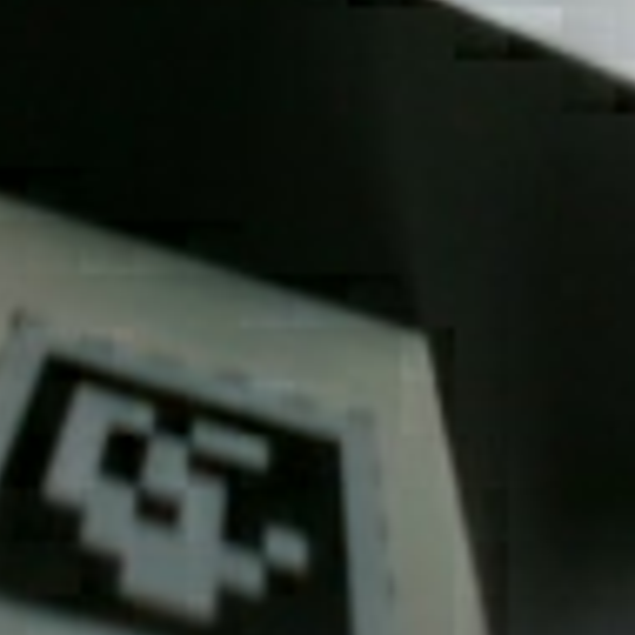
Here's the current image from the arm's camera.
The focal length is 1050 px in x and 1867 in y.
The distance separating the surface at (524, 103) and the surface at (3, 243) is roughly 0.04 m.
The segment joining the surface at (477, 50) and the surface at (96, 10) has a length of 0.03 m.
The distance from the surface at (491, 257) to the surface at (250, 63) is 0.02 m.
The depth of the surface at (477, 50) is 0.08 m.
